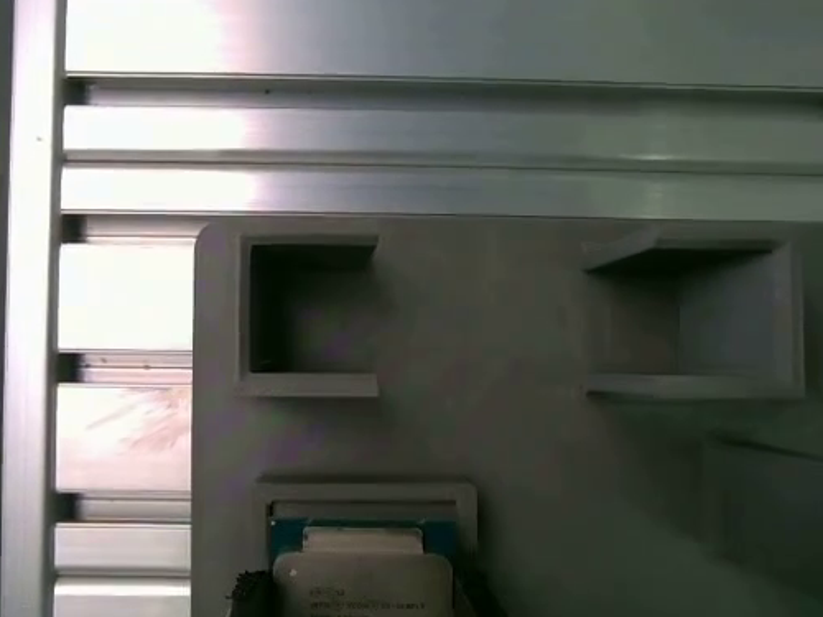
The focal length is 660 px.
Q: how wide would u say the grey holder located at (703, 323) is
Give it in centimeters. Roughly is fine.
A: 5 centimeters
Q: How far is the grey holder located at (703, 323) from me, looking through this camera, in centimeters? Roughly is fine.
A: 17 centimeters
